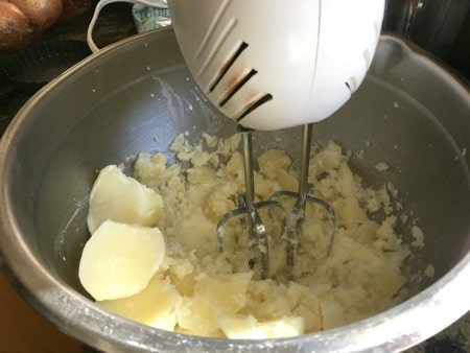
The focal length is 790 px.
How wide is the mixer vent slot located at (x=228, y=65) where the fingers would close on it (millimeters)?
3
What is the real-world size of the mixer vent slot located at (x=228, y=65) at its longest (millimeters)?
32
